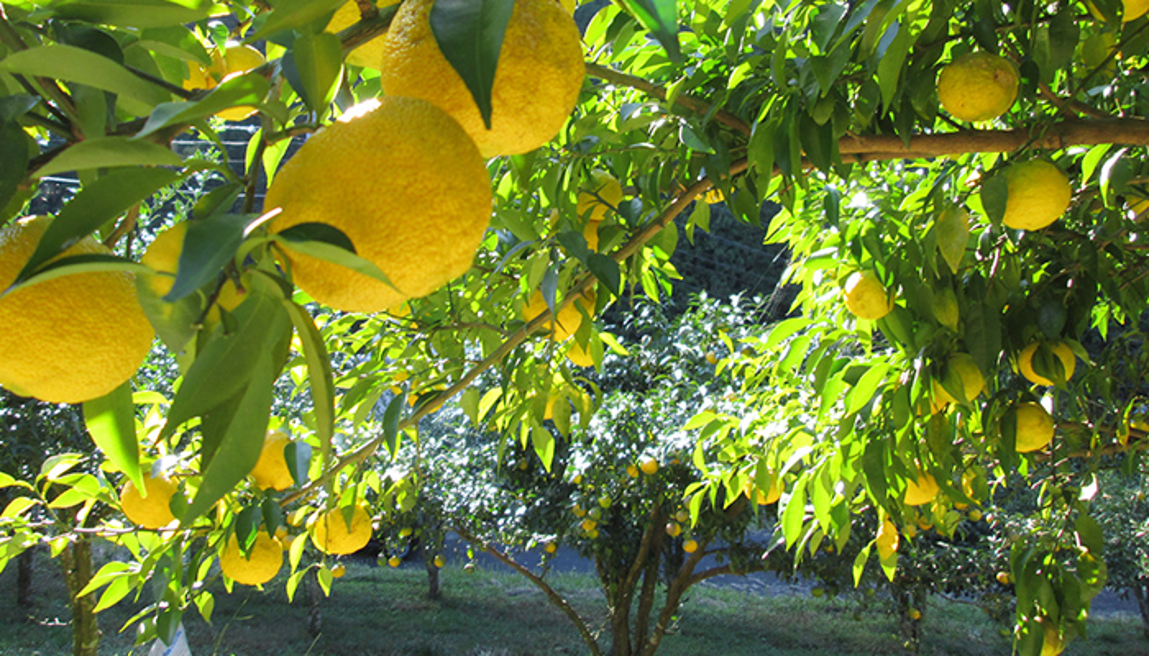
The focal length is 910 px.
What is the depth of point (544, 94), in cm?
33.9
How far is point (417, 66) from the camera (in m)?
0.335
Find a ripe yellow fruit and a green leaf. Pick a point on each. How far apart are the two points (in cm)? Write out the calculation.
Ripe yellow fruit: at (386, 202), depth ≈ 29.3 cm
Green leaf: at (238, 438), depth ≈ 26.7 cm
Gap in the image plane ≈ 8.2 cm
Depth gap = 29.3 - 26.7 = 2.6 cm
Distance = √(gap in the image plane² + depth gap²) = √(8.2² + 2.6²) = 8.6 cm
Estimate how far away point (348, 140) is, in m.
0.296
